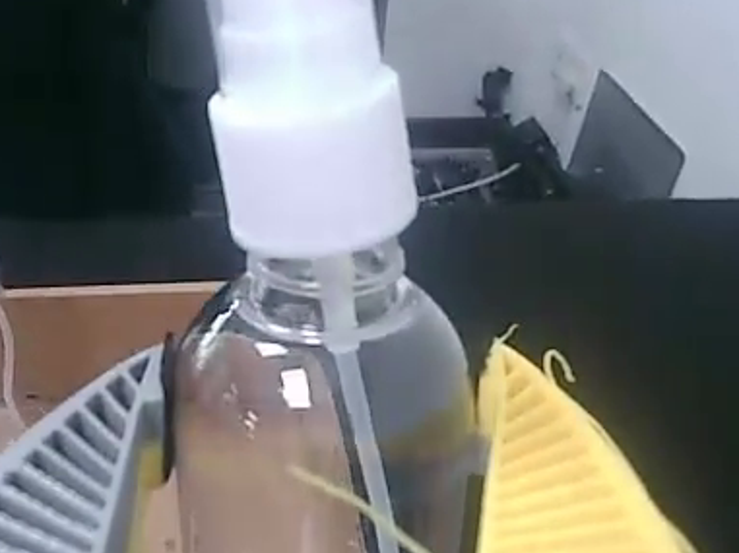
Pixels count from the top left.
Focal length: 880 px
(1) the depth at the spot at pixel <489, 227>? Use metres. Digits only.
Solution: 0.489
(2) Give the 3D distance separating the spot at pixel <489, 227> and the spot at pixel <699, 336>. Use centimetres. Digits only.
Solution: 12.0
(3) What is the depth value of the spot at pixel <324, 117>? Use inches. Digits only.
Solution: 4.2
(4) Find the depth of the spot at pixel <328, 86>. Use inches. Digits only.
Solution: 4.2
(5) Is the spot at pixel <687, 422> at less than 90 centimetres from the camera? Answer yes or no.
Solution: yes
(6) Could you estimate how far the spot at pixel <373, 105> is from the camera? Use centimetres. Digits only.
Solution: 10.9
